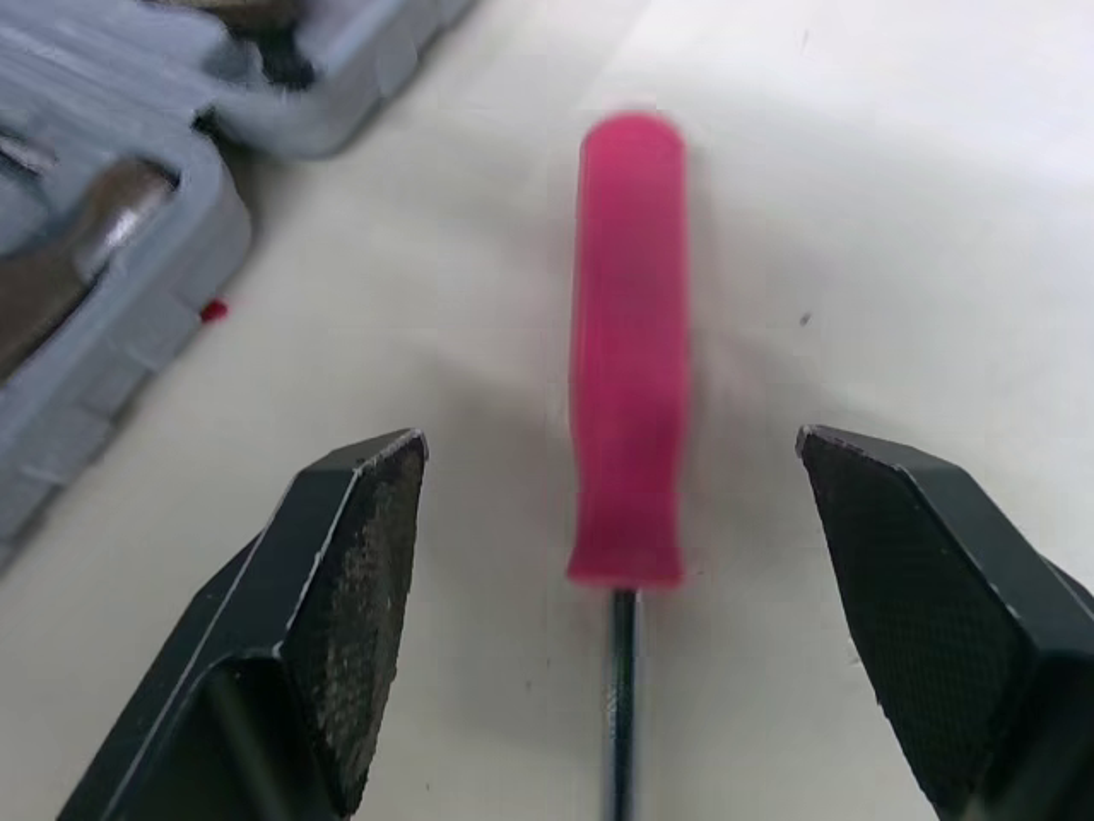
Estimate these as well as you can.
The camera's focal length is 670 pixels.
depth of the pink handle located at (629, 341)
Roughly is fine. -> 106 mm.
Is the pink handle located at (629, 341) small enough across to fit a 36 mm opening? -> Yes.
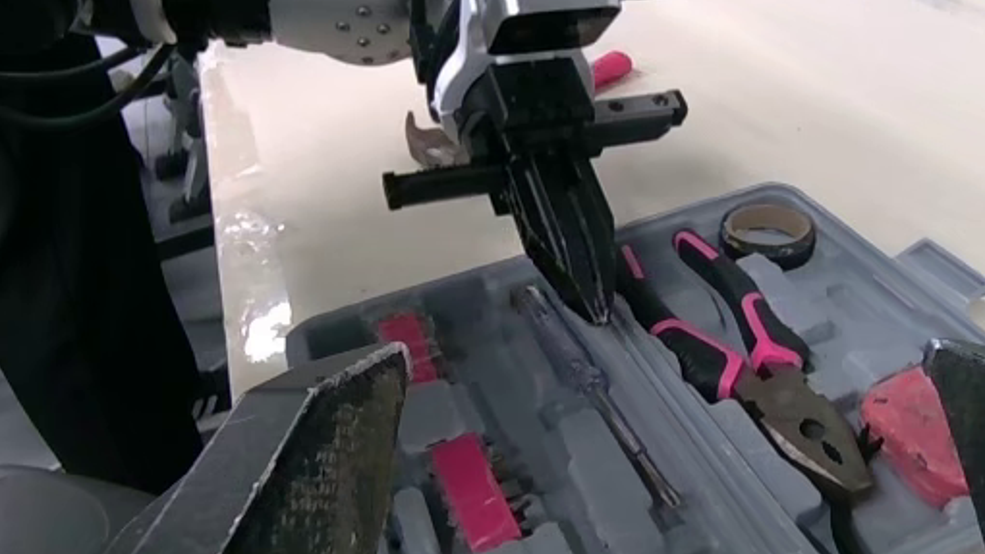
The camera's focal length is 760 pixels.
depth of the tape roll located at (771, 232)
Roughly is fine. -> 348 mm.
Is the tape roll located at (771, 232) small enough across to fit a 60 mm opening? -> Yes.
